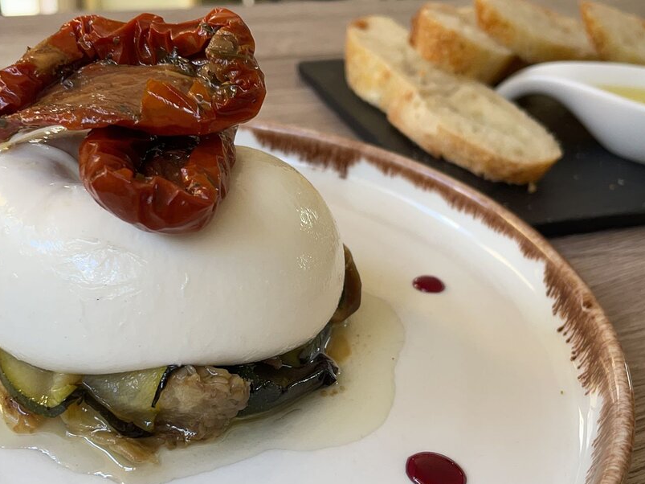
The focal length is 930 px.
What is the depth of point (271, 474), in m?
0.221
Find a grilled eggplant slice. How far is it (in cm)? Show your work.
Pixel: (283, 382)
Opposite edges: (250, 391), (337, 369)
Apparent span = sqrt((337 - 250)^2 + (391 - 369)^2) = 90 px
True span: about 2.3 cm
Distance = focal length * true span / apparent span = 930 * 2.3 / 90 = 23.8 cm
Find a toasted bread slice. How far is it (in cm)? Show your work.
Pixel: (444, 106)
Opposite edges: (345, 43), (544, 172)
Apparent span = sqrt((544 - 345)^2 + (172 - 43)^2) = 237 px
True span: about 10.1 cm
Distance = focal length * true span / apparent span = 930 * 10.1 / 237 = 39.6 cm
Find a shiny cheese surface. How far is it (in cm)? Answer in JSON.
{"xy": [141, 276], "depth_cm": 21.6}
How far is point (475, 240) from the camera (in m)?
0.298
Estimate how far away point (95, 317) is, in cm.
21.7
